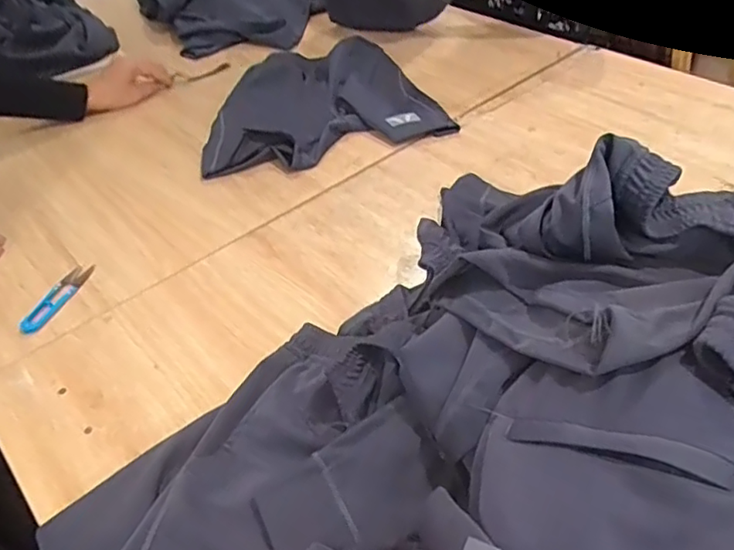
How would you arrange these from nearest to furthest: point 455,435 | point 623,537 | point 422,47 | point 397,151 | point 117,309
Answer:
point 623,537 → point 455,435 → point 117,309 → point 397,151 → point 422,47

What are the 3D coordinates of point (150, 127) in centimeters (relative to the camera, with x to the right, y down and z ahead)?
(-35.7, -24.3, 97.1)

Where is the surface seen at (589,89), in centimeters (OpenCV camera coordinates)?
(39.0, -32.7, 103.5)

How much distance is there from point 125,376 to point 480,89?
77.7 cm

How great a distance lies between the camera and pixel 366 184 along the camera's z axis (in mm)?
867

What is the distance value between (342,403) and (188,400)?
18.4cm

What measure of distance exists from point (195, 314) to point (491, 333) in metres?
0.380

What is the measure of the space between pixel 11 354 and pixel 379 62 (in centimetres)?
75.3

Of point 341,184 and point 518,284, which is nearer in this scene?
point 518,284

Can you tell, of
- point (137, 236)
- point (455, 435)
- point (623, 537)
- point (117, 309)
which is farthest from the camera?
point (137, 236)

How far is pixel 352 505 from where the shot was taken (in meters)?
0.463

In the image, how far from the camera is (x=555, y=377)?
39.5 cm

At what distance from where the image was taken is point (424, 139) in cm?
93.8

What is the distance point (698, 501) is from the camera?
319 mm

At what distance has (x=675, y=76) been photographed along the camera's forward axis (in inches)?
41.96

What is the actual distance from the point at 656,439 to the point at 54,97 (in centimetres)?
135.2

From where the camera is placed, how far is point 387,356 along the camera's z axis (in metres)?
0.521

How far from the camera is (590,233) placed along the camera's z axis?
0.425 meters

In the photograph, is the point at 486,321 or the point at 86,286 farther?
the point at 86,286

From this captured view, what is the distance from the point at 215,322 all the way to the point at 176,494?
22.3cm

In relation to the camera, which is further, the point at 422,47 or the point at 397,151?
the point at 422,47

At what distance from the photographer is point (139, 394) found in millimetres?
610

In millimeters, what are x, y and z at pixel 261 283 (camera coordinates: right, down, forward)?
(-130, 10, 726)
